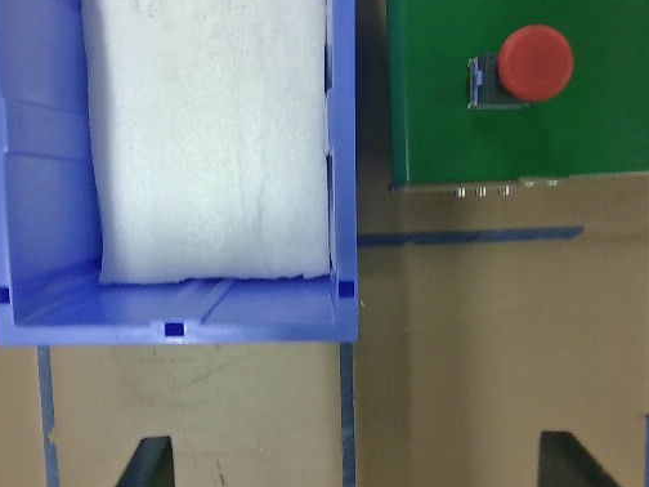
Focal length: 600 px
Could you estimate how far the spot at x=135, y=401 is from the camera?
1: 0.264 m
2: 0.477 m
2
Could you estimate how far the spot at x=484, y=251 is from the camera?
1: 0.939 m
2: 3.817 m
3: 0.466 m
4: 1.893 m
3
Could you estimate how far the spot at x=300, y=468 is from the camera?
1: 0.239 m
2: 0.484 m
2
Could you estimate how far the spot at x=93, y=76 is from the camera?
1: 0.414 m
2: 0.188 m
1
